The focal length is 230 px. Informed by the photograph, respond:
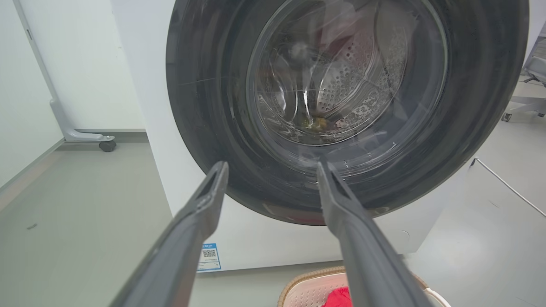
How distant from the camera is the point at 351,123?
419mm

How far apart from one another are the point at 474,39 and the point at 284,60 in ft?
0.841

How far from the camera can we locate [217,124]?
33.7 cm

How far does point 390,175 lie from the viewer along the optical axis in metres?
0.410

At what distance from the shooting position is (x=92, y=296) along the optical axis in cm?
46.0

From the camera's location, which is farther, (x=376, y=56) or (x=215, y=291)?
(x=215, y=291)

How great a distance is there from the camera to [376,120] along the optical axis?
1.336ft

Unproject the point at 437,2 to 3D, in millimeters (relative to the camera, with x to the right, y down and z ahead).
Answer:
(208, -191, 284)

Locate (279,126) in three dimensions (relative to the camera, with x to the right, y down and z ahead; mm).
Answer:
(11, -47, 400)

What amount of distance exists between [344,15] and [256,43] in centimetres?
13.4

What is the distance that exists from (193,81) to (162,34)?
62 millimetres

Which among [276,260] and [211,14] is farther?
[276,260]

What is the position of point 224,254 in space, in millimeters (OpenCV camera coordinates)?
(-113, 236, 522)

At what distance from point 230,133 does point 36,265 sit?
584mm

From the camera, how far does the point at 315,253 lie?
0.570 meters

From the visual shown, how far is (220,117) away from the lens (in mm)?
334

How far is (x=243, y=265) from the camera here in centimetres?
55.1

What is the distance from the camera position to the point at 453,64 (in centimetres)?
31.8

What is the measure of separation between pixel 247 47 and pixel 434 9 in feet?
0.815

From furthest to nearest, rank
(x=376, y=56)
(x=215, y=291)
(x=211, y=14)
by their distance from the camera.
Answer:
(x=215, y=291) > (x=376, y=56) > (x=211, y=14)

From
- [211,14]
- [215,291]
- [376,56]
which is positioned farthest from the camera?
[215,291]

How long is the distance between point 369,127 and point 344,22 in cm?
17.9

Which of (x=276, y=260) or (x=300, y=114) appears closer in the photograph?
(x=300, y=114)
